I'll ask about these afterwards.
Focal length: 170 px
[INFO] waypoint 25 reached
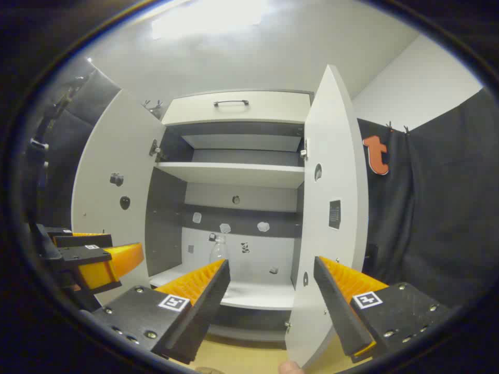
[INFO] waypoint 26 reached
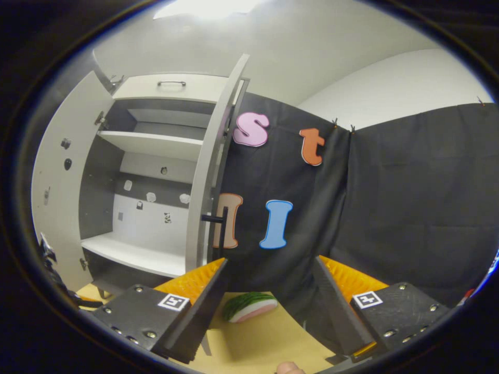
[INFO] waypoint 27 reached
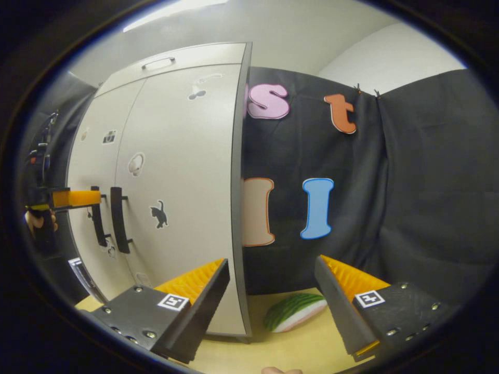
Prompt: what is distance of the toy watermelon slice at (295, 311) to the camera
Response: 431 mm

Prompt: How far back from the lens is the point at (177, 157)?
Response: 290 mm

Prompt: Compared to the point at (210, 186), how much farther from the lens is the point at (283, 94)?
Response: 398 mm

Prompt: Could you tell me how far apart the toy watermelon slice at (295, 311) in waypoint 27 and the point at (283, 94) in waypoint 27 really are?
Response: 1061 mm

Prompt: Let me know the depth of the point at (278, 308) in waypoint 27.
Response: 492 mm

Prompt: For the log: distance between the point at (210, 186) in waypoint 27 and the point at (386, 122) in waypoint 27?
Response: 1031 mm

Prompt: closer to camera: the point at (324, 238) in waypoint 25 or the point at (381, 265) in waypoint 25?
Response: the point at (324, 238) in waypoint 25

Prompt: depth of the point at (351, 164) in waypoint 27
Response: 696 mm

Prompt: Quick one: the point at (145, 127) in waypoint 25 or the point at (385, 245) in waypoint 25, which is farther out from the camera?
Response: the point at (385, 245) in waypoint 25

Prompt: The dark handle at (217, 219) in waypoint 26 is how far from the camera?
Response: 234 mm

